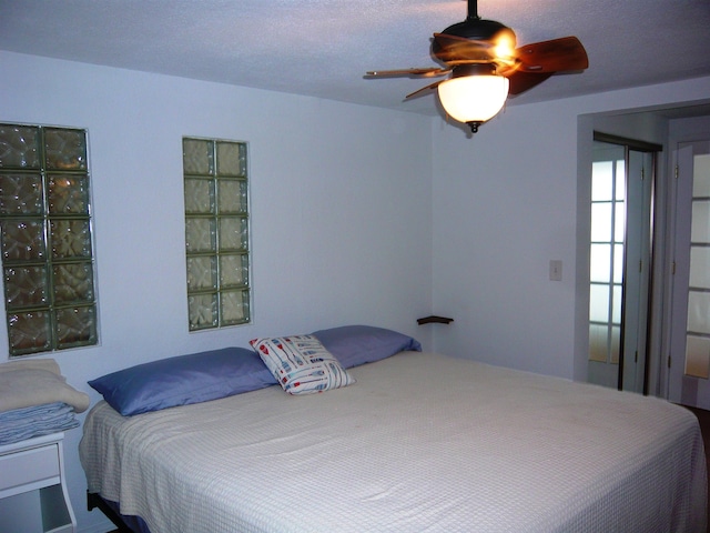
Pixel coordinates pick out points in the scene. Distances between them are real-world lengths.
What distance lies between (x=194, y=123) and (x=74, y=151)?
0.59 metres

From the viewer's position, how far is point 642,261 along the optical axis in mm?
4270

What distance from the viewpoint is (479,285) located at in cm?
388

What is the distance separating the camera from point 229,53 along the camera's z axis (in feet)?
7.78

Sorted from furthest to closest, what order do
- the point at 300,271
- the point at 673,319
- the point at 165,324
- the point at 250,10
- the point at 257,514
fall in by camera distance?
the point at 673,319, the point at 300,271, the point at 165,324, the point at 250,10, the point at 257,514

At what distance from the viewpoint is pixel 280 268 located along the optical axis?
321cm

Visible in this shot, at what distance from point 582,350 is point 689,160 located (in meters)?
1.81

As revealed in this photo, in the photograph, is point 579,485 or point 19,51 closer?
point 579,485

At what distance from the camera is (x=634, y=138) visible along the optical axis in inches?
154

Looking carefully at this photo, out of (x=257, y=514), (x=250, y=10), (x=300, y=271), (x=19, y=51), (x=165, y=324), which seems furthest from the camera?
(x=300, y=271)

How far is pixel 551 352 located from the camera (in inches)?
139

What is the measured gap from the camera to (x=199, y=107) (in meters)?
2.85

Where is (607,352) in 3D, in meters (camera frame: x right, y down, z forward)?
(1.89, 0.64, 4.22)

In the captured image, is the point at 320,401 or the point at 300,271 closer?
the point at 320,401

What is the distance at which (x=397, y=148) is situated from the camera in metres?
3.83

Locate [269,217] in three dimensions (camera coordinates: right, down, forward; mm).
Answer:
(-481, -276, 3152)

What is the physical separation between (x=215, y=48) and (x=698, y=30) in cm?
186

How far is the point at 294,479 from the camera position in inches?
68.4

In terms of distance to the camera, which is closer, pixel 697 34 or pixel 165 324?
pixel 697 34

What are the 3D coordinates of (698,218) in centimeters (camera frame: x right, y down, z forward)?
(253, -36, 414)

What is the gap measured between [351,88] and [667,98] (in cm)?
170

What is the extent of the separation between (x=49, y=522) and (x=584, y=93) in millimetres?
3436

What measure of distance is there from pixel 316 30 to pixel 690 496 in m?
2.28
